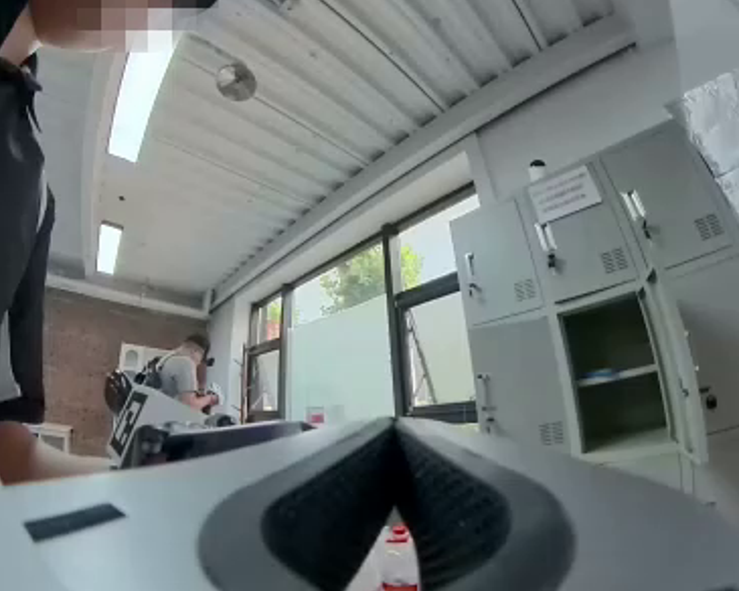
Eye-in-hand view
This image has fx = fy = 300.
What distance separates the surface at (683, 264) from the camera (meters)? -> 0.6 m
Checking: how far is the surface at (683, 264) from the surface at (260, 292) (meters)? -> 4.0 m
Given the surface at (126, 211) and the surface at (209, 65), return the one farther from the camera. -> The surface at (126, 211)
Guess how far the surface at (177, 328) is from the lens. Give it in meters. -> 4.2 m
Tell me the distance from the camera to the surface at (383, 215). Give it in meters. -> 2.4 m
